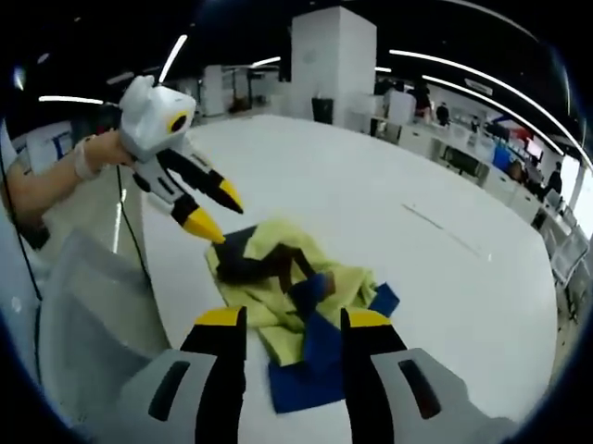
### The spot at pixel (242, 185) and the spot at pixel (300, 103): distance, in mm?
2989

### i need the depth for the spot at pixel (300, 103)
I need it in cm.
283.2

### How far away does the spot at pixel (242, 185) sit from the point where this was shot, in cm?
52.4

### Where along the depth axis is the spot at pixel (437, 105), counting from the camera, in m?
4.157

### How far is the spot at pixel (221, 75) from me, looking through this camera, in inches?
197.7

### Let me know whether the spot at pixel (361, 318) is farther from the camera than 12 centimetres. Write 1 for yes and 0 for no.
0

